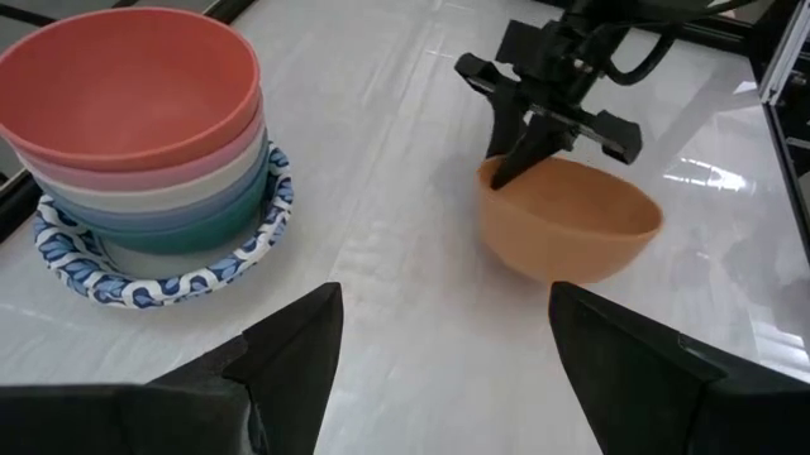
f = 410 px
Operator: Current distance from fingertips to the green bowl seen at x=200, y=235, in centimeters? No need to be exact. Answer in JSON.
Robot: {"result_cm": 25}
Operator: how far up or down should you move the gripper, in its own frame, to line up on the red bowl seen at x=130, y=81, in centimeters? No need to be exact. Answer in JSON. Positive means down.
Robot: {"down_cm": -6}
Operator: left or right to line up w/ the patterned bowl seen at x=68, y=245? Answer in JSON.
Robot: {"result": "left"}
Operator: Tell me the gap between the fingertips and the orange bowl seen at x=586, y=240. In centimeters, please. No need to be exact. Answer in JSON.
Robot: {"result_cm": 21}
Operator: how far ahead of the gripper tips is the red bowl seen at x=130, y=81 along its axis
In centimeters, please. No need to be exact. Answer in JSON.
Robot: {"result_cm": 24}
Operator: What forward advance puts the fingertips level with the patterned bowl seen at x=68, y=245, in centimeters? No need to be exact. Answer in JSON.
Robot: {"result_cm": 18}
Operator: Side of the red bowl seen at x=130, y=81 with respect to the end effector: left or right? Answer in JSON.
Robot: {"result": "left"}
